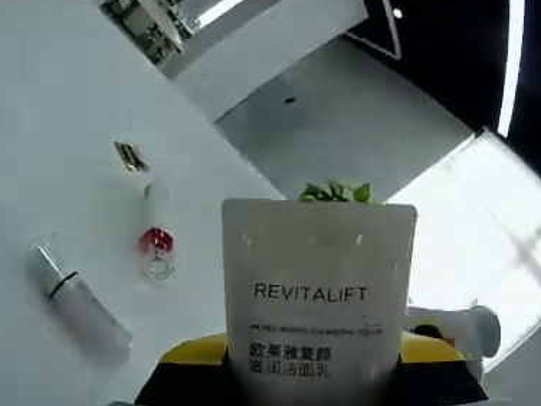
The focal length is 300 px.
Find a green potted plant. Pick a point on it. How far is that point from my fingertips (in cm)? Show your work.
Where the fingertips would meet: at (301, 312), depth ~ 12.4 cm
Green potted plant: at (335, 192), depth ~ 129.0 cm
Ahead = object depth - fingertip depth = 129.0 - 12.4 = 116.6 cm
Right of the fingertips ~ 12.5 cm
Down from the fingertips ~ -6.5 cm
Straight-line distance = sqrt(ahead**2 + right**2 + down**2) = sqrt(116.6**2 + 12.5**2 + (-6.5)**2) = 117.4 cm
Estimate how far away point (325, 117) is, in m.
3.344
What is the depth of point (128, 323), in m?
0.248
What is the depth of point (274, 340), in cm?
8.0
